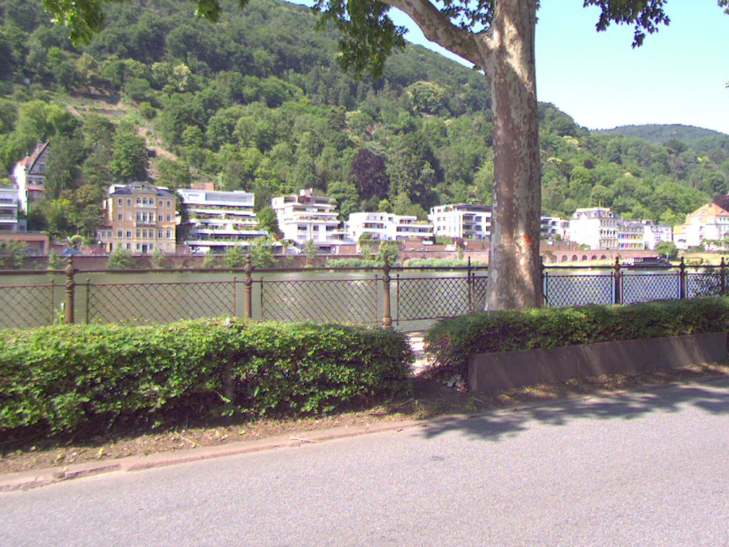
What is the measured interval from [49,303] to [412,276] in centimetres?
572

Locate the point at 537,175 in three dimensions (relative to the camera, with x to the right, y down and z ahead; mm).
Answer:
(2585, -1410, 9647)

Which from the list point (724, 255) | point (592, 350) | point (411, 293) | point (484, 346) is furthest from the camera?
point (724, 255)

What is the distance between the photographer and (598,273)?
14013 millimetres

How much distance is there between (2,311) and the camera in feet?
27.7

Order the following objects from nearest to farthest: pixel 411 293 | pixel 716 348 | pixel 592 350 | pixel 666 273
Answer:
pixel 592 350 → pixel 716 348 → pixel 411 293 → pixel 666 273

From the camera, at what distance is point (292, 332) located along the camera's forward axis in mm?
5906

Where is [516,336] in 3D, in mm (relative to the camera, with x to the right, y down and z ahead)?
(1726, 684, 7433)

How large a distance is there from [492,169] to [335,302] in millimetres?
3340

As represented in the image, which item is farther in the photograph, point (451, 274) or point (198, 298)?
point (451, 274)

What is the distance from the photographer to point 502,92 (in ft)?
30.1

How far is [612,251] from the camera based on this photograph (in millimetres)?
14145

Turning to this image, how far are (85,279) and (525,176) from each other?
20.7 ft

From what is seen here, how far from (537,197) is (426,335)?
135 inches

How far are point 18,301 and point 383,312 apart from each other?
5.49 m

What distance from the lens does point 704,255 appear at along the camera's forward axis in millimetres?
18438

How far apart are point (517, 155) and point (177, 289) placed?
5.22 meters

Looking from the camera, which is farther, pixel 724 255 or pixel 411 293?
pixel 724 255

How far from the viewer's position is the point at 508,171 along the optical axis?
925 centimetres

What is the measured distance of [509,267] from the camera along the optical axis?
9.43 metres

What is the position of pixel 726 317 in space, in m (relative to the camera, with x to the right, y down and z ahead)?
(5.23, 0.60, 9.40)

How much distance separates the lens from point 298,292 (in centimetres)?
1050

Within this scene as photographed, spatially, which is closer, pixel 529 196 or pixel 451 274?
pixel 529 196
